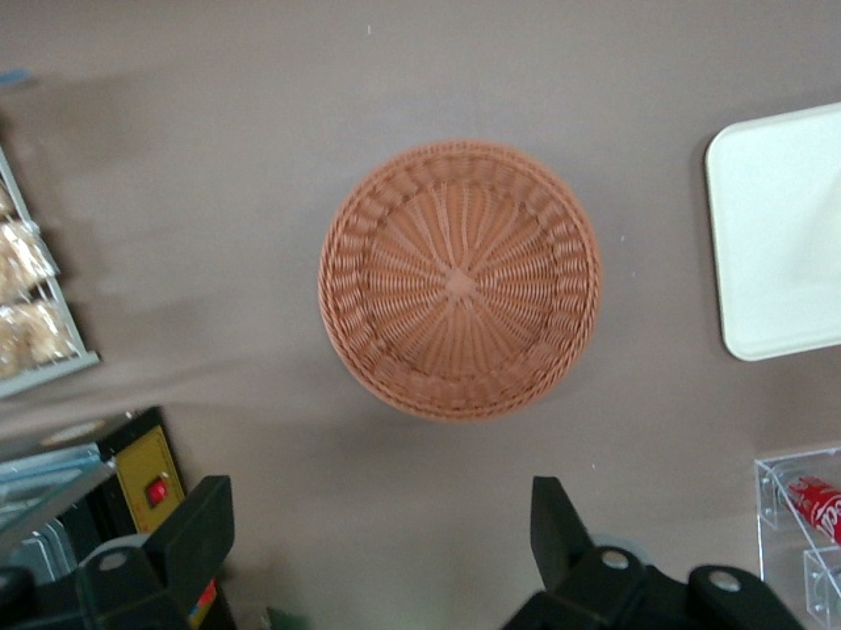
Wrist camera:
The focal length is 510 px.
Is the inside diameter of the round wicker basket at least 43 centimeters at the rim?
no
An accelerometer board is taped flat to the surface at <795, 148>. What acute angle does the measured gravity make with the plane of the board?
89 degrees
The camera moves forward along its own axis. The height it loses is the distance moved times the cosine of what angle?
9 degrees
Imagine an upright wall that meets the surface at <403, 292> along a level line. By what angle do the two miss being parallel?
89 degrees
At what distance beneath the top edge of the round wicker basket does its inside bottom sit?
4 centimeters
